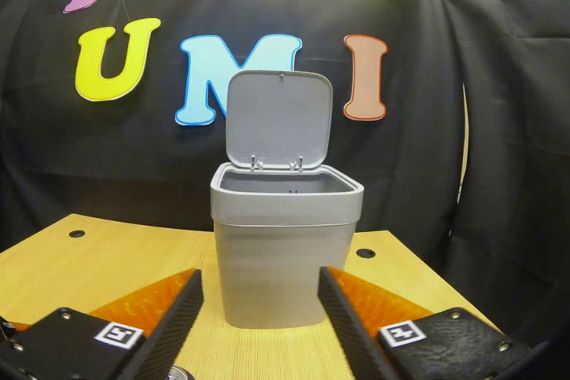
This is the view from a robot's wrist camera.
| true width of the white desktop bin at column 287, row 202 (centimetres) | 18.5 |
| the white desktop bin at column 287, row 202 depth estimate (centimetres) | 28.0 |
